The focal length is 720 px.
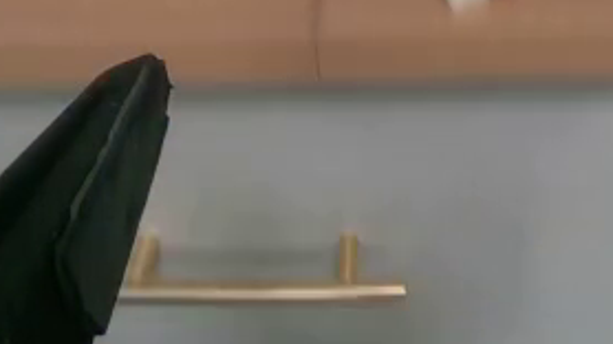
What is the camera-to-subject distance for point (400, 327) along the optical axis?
38.6 cm

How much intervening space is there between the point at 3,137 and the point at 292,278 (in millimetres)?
143

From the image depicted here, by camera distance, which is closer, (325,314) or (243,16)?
(243,16)

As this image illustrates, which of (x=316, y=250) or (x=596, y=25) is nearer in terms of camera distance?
(x=596, y=25)

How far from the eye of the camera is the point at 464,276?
344 mm

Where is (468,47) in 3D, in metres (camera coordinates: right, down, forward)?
(0.053, -0.040, 0.227)

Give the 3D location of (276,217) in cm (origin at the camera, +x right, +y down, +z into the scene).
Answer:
(-1.2, 1.9, 31.4)

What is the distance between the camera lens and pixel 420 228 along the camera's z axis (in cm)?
31.5

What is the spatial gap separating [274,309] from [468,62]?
0.194 m

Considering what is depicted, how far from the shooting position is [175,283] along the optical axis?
33.8 cm

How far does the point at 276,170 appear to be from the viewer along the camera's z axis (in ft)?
0.949

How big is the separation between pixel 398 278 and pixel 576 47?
16.1cm

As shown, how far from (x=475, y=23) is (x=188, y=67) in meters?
0.095

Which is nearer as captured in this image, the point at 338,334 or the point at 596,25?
the point at 596,25

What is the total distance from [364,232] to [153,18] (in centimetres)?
13.2

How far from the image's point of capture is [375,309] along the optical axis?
373 mm

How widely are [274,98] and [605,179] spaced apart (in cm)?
13.7

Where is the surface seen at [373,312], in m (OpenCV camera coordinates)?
(0.035, 0.070, 0.375)

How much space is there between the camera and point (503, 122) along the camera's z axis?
0.847ft

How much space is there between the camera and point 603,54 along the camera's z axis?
0.731 feet

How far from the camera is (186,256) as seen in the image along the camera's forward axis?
34.4 centimetres
